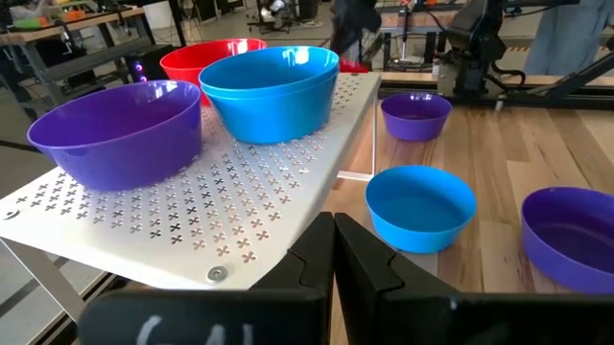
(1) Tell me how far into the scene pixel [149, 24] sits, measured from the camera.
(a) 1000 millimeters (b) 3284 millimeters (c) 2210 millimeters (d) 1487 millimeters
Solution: b
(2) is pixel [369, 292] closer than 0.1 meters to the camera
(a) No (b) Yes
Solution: b
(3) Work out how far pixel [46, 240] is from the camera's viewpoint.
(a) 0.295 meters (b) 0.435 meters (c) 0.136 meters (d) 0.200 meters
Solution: d
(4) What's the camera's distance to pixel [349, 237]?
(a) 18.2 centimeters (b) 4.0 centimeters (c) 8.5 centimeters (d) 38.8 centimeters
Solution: c
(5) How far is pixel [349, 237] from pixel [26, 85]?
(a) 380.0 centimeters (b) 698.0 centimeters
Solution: a
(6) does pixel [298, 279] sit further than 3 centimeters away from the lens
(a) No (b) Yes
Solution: b
